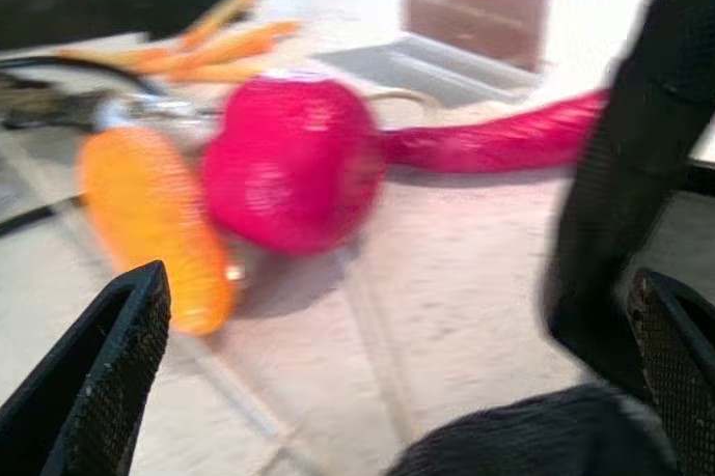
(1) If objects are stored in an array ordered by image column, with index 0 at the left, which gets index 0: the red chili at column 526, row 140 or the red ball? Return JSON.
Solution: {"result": "the red ball"}
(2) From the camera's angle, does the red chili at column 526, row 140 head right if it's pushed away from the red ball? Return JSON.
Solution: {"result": "yes"}
